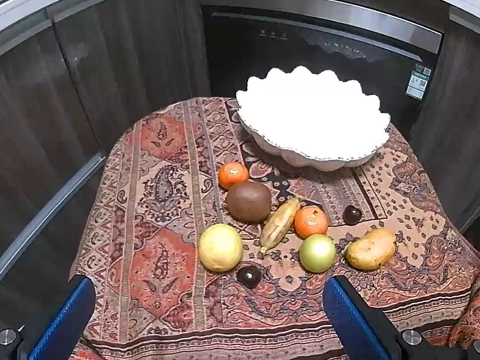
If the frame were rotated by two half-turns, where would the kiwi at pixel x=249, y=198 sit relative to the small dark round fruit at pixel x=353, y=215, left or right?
left

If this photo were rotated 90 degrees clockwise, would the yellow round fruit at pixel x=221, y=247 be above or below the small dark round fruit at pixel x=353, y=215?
above

